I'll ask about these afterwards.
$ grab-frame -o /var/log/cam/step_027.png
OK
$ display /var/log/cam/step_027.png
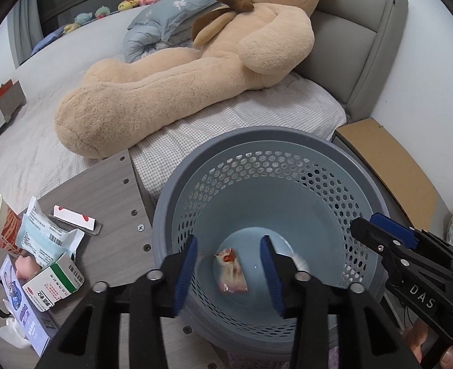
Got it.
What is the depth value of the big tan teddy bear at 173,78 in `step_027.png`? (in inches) 15.2 inches
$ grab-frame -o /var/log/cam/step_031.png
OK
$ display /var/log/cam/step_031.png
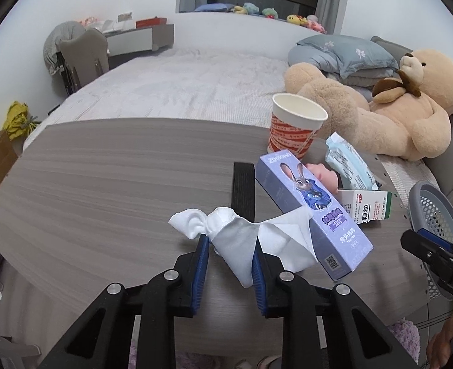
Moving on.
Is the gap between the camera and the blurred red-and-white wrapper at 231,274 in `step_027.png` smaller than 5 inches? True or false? False
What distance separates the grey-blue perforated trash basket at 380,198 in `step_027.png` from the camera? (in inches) 6.8 inches
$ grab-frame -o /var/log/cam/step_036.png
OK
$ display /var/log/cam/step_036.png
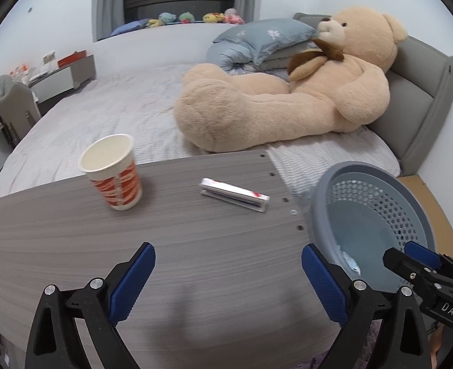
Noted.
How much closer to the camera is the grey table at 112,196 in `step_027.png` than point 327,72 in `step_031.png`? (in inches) 26.8 inches
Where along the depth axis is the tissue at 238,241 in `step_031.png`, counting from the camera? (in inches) 4.4 inches
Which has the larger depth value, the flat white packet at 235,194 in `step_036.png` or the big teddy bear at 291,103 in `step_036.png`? The big teddy bear
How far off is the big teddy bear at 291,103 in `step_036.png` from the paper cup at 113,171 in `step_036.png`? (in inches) 19.0 inches
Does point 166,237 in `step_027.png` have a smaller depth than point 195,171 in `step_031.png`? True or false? True
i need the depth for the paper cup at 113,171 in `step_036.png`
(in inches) 6.8 inches
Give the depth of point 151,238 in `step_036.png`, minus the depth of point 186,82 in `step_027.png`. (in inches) -7.7 inches
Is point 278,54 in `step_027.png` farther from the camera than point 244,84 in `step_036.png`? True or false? False
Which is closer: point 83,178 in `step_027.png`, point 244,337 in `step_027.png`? Point 244,337 in `step_027.png`
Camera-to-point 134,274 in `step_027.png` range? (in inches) 6.1 inches
